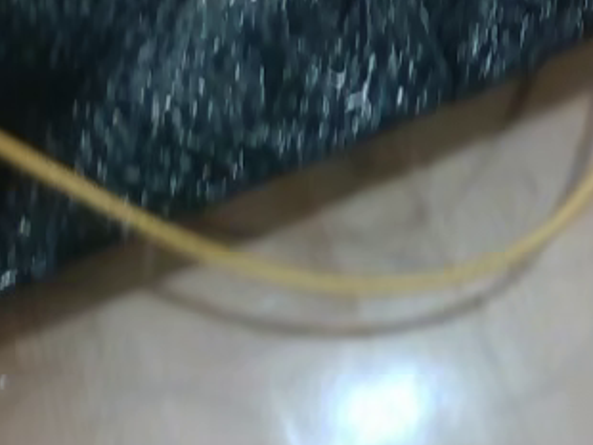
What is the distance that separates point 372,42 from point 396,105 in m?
0.028

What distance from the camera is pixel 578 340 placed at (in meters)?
0.404

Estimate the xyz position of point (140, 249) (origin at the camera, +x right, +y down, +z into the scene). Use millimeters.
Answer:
(-55, 9, 411)

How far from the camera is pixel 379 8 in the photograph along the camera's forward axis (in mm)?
414

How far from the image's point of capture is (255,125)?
1.280 ft

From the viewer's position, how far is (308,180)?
418 millimetres

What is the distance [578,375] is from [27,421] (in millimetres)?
189

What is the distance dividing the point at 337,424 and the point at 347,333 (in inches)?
1.24

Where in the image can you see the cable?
(341, 277)

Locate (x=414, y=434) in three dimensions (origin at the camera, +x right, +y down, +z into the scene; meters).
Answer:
(0.040, 0.073, 0.397)

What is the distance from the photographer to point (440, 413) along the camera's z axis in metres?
0.399

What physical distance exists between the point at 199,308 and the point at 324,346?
0.045m

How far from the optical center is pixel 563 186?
0.418 metres

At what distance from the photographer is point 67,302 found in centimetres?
40.8

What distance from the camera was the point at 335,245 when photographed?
412mm
